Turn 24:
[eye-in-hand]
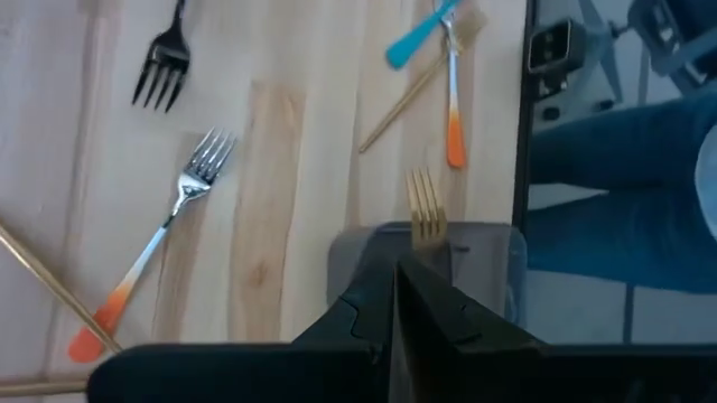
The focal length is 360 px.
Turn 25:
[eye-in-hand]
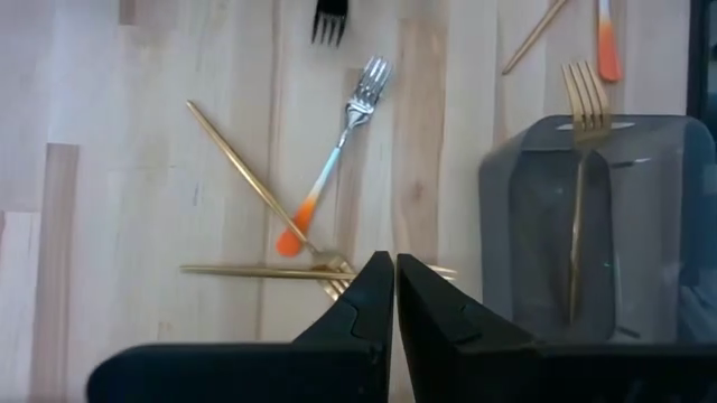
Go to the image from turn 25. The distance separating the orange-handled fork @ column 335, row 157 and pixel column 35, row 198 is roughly 9 inches.
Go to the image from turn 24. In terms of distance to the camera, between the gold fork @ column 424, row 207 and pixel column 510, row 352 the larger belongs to the gold fork @ column 424, row 207.
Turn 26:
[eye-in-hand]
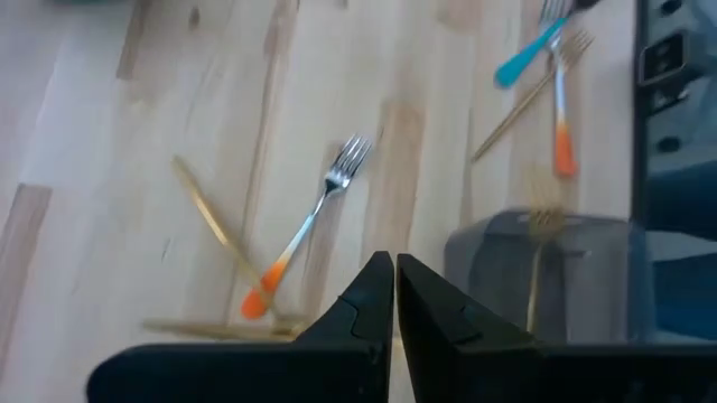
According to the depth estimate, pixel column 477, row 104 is 14 inches from the camera.
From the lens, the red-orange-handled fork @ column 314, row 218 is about 12 inches away.
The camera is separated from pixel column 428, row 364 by 3 inches.
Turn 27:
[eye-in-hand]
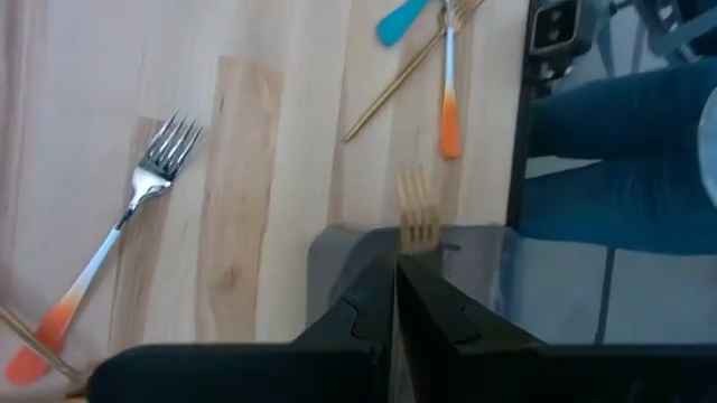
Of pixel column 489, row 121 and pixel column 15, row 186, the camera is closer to pixel column 15, row 186.
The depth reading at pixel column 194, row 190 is 9 inches.
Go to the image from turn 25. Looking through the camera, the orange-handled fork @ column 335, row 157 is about 11 inches away.
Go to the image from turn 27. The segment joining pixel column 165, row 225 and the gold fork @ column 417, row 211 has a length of 6 inches.
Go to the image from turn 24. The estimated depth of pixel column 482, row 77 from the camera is 14 inches.
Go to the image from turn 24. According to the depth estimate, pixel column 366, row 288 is 3 inches from the camera.
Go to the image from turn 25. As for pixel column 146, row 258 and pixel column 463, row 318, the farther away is pixel column 146, row 258.
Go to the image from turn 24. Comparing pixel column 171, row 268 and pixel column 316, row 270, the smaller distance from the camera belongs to pixel column 171, row 268.
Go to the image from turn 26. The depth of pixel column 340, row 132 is 13 inches.
